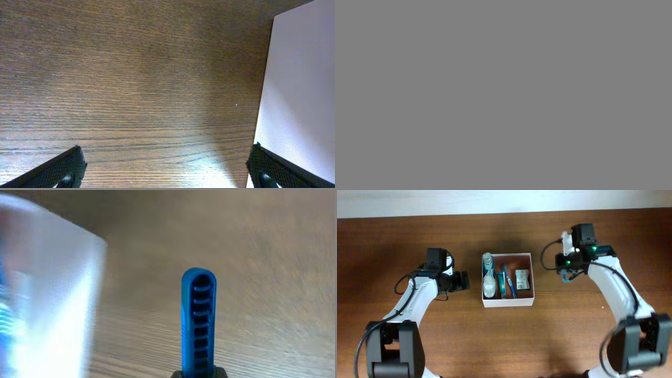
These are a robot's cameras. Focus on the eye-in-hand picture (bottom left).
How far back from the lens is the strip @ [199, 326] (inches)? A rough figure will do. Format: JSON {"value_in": 3}
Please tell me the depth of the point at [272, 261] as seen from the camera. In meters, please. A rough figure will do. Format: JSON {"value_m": 0.21}
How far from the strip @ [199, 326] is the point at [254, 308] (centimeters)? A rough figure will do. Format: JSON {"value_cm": 15}
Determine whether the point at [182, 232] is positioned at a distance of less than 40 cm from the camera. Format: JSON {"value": true}
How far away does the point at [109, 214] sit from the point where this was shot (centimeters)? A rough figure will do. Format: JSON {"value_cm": 24}
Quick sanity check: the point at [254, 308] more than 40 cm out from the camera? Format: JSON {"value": false}
